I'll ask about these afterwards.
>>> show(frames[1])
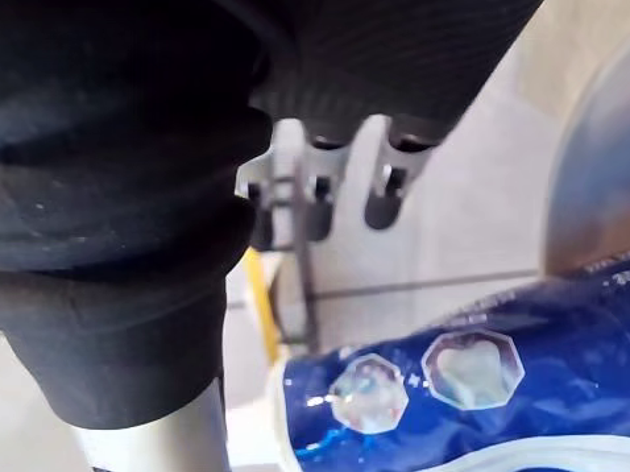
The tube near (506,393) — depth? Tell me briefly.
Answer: About 0.088 metres.
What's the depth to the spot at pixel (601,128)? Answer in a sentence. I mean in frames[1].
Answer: I'd say 0.143 metres.
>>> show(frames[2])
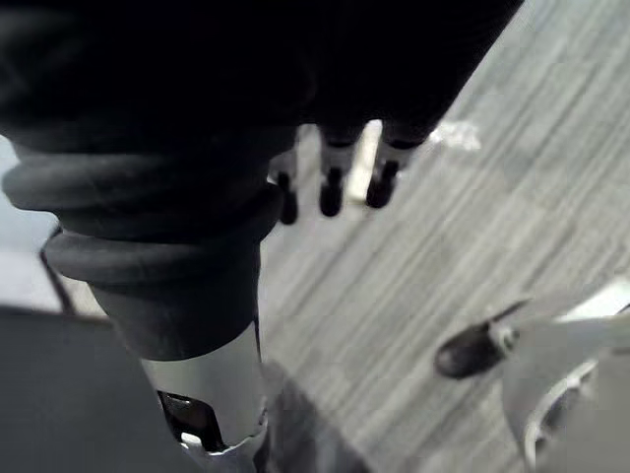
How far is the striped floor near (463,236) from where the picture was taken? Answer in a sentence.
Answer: The striped floor near (463,236) sits about 0.555 metres away.
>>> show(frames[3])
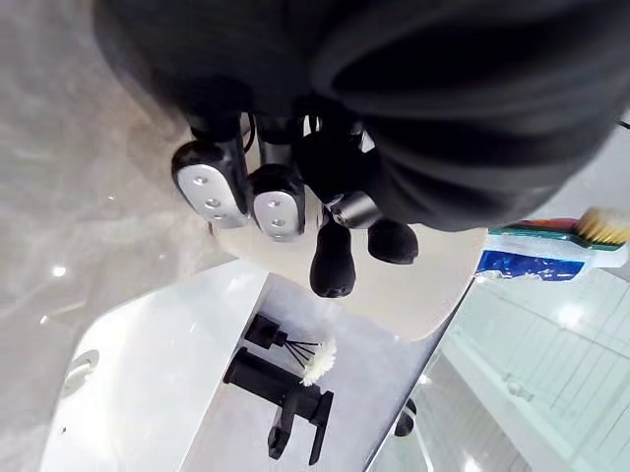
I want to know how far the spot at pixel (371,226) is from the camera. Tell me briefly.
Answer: Maybe 0.109 metres.
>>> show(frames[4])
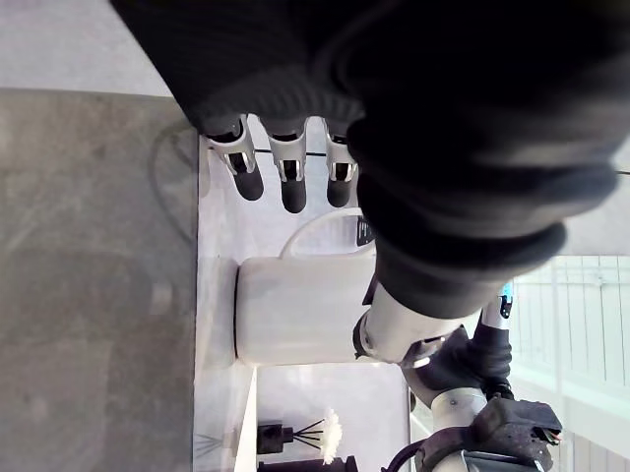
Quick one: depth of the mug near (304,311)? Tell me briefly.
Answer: 0.229 metres.
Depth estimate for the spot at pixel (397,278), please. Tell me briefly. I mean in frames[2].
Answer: Around 0.585 metres.
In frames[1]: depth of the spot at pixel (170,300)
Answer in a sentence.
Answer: It's roughly 0.065 metres from the lens.
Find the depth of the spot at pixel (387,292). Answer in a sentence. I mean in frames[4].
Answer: The depth is 0.103 metres.
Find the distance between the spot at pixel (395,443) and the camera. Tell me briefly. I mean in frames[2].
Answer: 0.517 metres or so.
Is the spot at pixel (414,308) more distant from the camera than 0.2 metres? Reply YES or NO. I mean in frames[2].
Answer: YES
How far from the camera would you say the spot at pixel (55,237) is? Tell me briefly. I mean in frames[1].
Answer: 0.045 metres or so.
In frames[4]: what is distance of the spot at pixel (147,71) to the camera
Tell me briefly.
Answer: Around 0.530 metres.
